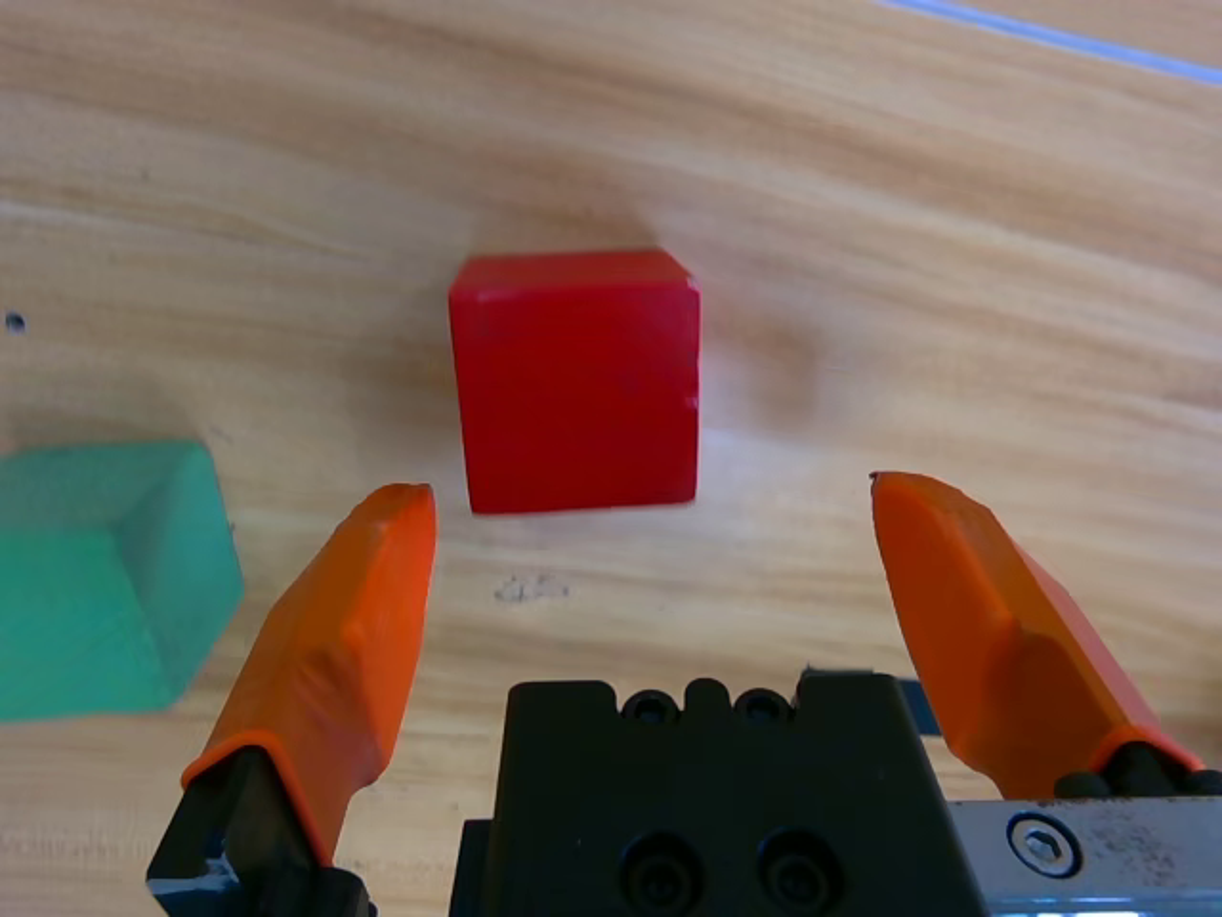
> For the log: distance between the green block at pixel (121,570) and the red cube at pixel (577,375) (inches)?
They're about 3.4 in apart.
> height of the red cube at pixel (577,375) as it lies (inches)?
It's 1.6 in tall.
